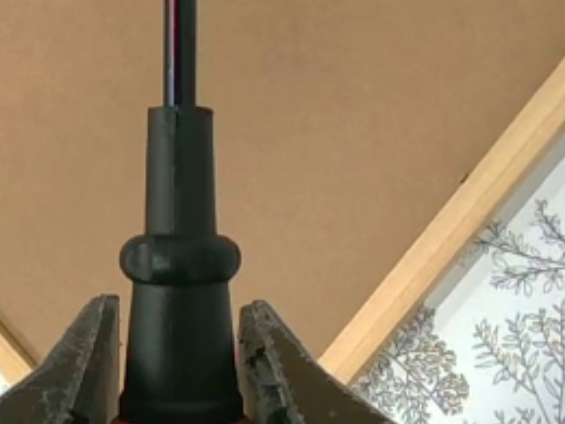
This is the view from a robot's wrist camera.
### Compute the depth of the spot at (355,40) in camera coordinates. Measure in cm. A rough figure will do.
~37 cm

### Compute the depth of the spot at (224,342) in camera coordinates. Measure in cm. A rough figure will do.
~11 cm

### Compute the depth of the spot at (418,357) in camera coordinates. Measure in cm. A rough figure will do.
~35 cm

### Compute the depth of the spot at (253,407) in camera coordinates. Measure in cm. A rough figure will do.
~12 cm

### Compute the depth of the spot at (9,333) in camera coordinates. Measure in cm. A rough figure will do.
~43 cm

